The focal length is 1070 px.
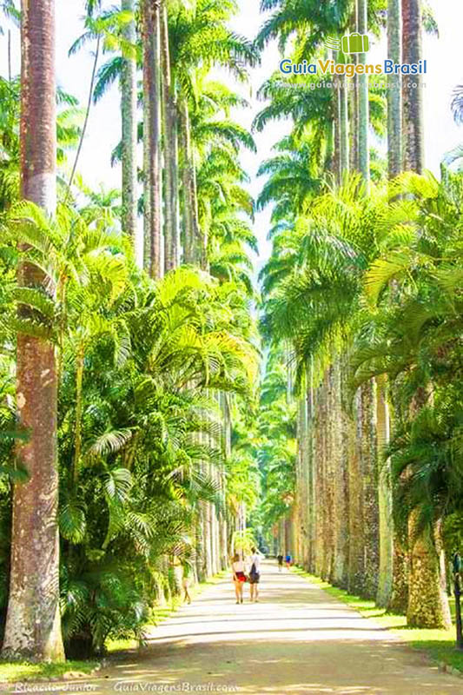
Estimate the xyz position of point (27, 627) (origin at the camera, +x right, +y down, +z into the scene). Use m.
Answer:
(-2.54, 3.49, 13.38)

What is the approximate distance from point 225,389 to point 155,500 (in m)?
2.46

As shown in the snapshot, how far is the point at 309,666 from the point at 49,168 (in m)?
7.35

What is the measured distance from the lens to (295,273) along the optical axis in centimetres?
2244

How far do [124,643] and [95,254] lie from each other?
650 centimetres

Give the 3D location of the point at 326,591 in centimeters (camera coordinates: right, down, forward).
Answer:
(297, 765, 3372)

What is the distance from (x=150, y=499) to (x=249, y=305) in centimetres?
3789

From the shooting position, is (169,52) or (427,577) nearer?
(427,577)

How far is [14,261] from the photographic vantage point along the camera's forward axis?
18141 mm

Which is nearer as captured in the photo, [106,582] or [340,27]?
[106,582]

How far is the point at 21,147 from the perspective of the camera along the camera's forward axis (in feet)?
48.2

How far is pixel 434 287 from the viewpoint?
15086mm

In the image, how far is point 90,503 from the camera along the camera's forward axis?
15055 mm

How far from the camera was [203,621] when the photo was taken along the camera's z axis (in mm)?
21312

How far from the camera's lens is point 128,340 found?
15.2m

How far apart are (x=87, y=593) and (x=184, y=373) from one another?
3.89m

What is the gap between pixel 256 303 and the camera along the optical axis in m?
61.3

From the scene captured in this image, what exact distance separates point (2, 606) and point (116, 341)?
12.5 ft

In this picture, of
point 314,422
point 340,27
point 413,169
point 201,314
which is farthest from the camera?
point 314,422

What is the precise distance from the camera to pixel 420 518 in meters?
15.8

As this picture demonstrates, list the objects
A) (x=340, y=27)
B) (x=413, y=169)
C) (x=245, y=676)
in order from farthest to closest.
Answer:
(x=340, y=27)
(x=413, y=169)
(x=245, y=676)

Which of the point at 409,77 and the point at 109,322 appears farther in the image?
the point at 409,77

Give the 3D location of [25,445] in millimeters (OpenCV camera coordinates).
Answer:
(-2656, 1261, 13852)
